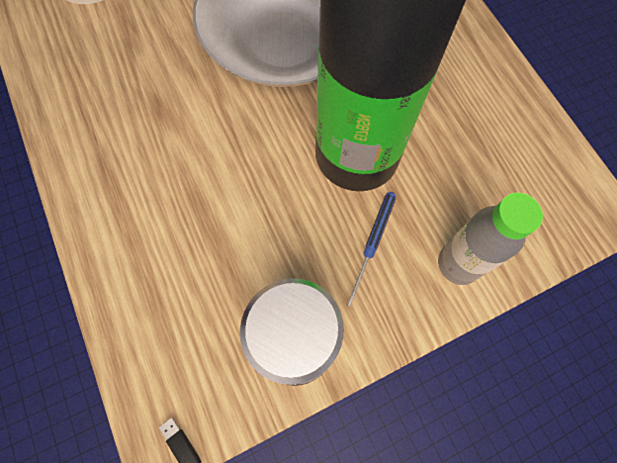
Taking depth into account, what's the distance between the bottle located at (489, 238) and the surface at (493, 244)? Answer: 0.5 centimeters
Taking depth into account, what's the distance between the plug located at (180, 445) and the can located at (292, 331)? Answer: 16.3 centimeters
Taking depth into account, what's the distance between the surface at (299, 63) and the screwdriver located at (375, 235)? Answer: 21.4 centimeters
Taking depth into account, what's the distance between the surface at (272, 347) and the surface at (503, 185)? Answer: 30.5 centimeters
